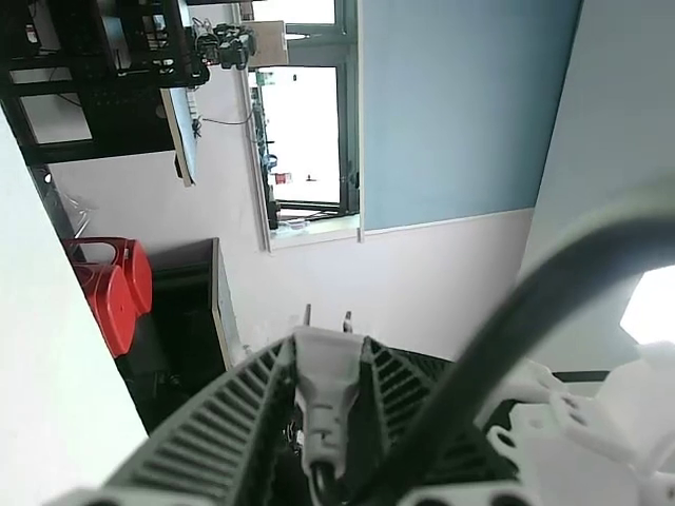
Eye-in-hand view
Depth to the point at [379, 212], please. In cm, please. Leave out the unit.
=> 232.0
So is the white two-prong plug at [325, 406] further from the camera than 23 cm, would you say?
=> no
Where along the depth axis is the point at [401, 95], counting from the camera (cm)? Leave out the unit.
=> 204.9
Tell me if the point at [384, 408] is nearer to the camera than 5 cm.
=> no
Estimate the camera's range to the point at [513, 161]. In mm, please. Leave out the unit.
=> 2338
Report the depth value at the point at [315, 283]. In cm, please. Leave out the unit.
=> 251.7
